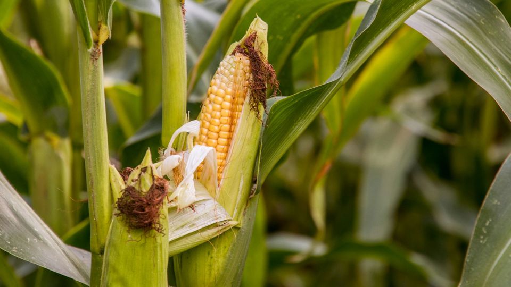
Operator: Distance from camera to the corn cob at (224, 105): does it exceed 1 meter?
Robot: nope
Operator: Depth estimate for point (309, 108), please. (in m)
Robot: Depth: 0.797 meters.
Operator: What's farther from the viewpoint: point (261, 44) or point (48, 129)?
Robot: Point (48, 129) sits farther back.
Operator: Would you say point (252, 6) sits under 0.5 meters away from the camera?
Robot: nope
